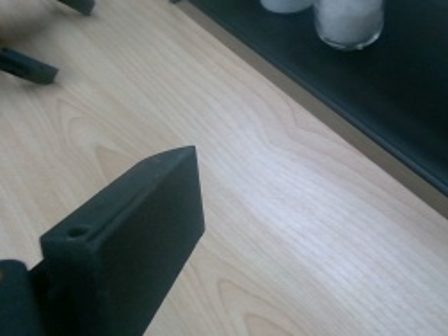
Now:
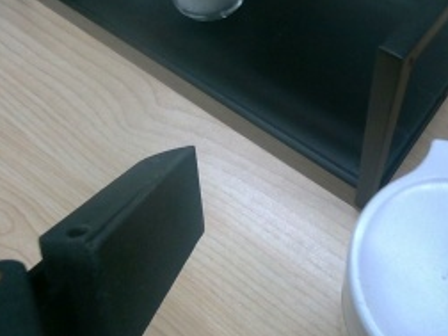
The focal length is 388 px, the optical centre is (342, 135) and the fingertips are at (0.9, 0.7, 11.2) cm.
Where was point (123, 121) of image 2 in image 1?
[265, 137]
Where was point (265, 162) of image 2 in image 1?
[399, 193]
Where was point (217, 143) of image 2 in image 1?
[353, 169]
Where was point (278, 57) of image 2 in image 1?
[411, 92]
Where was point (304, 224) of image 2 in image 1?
[439, 261]
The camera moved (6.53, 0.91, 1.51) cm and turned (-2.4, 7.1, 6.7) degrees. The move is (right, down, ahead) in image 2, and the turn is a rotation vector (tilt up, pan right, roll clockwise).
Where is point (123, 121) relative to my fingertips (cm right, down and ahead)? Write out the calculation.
In image 1: (265, 137)
Lens distortion: small
Corrected for the turn = (265, 137) rotated by (2.4, -7.1, -6.7) degrees = (213, 133)
Shift in x = 213 - 123 = 90 px
Pixels from centre = 213 - 342 = -129 px
Depth = (focal length * move right - pixels from centre * move ahead) / shift = (388 * 6.53 - (-129) * 1.51) / 90 = (2533.64 - (-194.79)) / 90 = 2728.43 / 90 = 30.3 cm
Right of the camera ~ -17.3 cm
Down from the camera ~ -1.1 cm
From the fingertips = (right, down, depth) - fingertips = (-17.3, -1.1, 30.3) - (0.9, 0.7, 11.2) = (-18.2, -1.8, 19.1) cm
Between the fingers? no
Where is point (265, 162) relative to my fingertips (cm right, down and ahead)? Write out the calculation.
In image 1: (399, 193)
Lens distortion: small
Corrected for the turn = (399, 193) rotated by (2.4, -7.1, -6.7) degrees = (356, 172)
Shift in x = 356 - 265 = 91 px
Pixels from centre = 356 - 342 = 14 px
Depth = (focal length * move right - pixels from centre * move ahead) / shift = (388 * 6.53 - 14 * 1.51) / 91 = (2533.64 - 21.14) / 91 = 2512.5 / 91 = 27.6 cm
Right of the camera = (x - centre x) * depth / focal length = (265 - 342) * 27.6 / 388 = -5.5 cm
Down from the camera = (y - centre y) * depth / focal length = (162 - 135) * 27.6 / 388 = 1.9 cm
From the fingertips = (right, down, depth) - fingertips = (-5.5, 1.9, 27.6) - (0.9, 0.7, 11.2) = (-6.4, 1.2, 16.4) cm
Between the fingers? no
